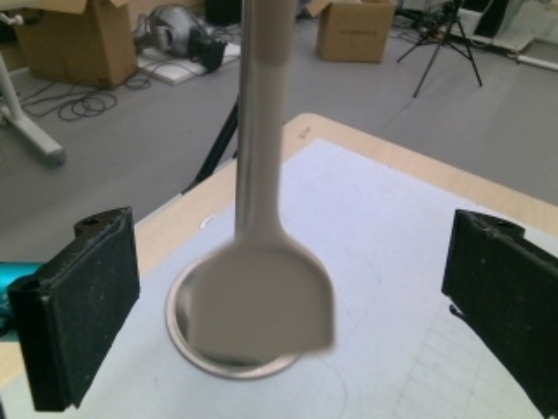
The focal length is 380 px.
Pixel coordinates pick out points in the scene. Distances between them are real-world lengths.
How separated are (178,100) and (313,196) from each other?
168.4 centimetres

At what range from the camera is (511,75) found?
2768 millimetres

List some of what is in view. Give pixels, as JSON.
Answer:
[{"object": "spatula", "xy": [262, 295]}]

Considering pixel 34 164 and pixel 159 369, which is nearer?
pixel 159 369

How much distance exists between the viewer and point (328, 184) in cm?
53.8

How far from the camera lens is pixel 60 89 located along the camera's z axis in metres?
1.942

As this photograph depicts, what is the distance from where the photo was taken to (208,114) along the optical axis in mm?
1911

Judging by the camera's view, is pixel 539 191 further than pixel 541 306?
Yes

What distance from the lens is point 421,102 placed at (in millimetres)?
2314

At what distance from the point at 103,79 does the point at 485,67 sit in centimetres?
262.8

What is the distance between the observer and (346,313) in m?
0.382

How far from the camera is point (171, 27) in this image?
2157mm

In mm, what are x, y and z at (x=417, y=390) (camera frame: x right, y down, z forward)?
(118, 155, 332)

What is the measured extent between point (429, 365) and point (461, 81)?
2.696 meters

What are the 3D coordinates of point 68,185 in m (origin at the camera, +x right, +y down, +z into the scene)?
(-0.812, -0.091, 1.403)

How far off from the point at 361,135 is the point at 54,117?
1647 mm

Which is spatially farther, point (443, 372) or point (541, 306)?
point (443, 372)

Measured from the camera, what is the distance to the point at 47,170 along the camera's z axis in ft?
4.775
